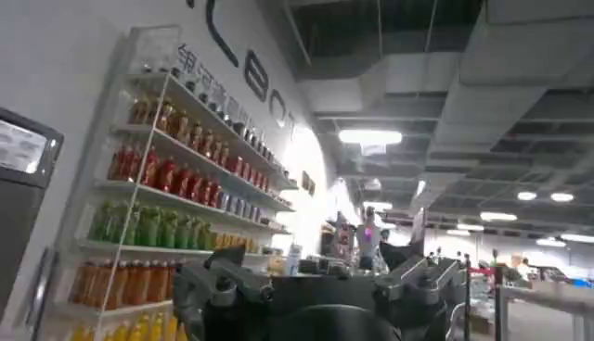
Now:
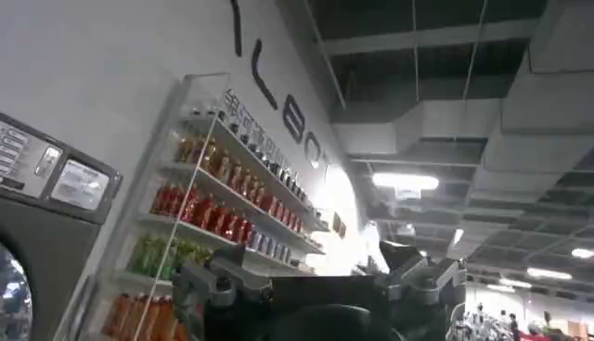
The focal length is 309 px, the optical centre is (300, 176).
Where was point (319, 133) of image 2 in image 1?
[284, 91]
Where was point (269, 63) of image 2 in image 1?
[226, 15]
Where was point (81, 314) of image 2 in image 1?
[44, 284]
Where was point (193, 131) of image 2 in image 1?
[146, 90]
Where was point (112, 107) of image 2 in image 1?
[48, 64]
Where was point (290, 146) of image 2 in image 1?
[254, 105]
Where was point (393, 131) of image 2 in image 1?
[358, 87]
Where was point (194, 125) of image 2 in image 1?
[146, 83]
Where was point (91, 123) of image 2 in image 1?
[24, 83]
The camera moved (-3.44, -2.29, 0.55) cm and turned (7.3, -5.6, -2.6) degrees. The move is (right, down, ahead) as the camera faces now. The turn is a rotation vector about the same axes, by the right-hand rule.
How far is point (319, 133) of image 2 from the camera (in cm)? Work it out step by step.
Match in image 1: (284, 91)
Lens distortion: small
Without the rotation = (284, 91) rotated by (-7.3, 5.6, 2.6) degrees = (317, 132)
Disparity in x = 317 - 319 = -2 px, too small to triangulate
Depth ≈ 449.4 cm
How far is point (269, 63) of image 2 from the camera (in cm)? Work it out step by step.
Match in image 1: (226, 15)
Lens distortion: small
Without the rotation = (226, 15) rotated by (-7.3, 5.6, 2.6) degrees = (266, 62)
Disparity in x = 266 - 269 = -3 px, too small to triangulate
Depth ≈ 307.1 cm
